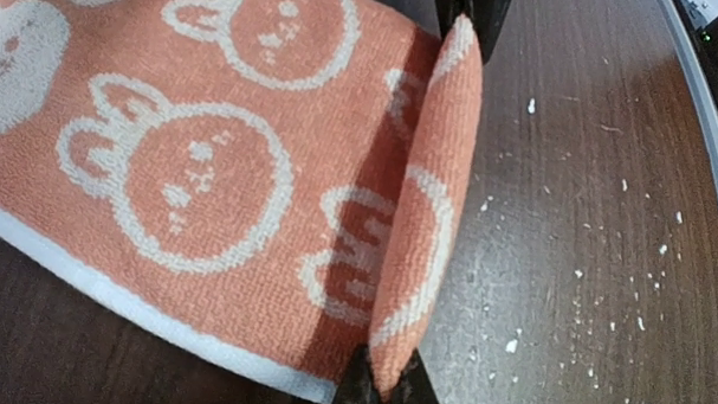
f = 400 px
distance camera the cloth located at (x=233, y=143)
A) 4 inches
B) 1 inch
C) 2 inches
A)
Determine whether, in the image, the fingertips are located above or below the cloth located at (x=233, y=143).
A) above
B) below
B)
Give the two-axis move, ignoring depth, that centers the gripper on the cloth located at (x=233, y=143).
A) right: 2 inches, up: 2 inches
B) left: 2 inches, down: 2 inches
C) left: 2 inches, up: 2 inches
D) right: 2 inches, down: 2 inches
C)
